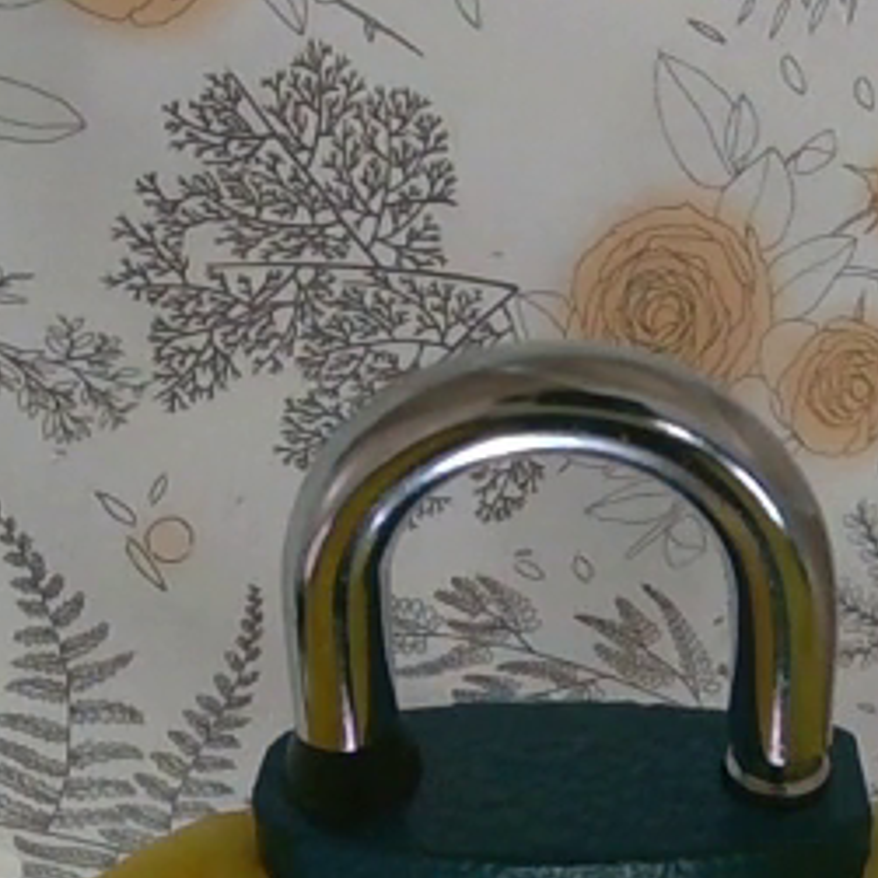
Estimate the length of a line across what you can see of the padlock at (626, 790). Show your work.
Actual size ≈ 3.8 cm
Edge pixels: (257, 790), (865, 790)
Size in the image = 865 - 257 = 608 px
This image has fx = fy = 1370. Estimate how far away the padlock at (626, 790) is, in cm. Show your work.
Depth = focal length * actual size / size in the image = 1370 * 3.8 / 608 = 8.6 cm
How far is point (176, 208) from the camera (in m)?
0.20
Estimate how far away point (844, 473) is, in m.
0.26
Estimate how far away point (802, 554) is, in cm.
7.9
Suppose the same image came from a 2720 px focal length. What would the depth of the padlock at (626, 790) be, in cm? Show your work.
Depth = focal length * actual size / size in the image = 2720 * 3.8 / 608 = 17.0 cm
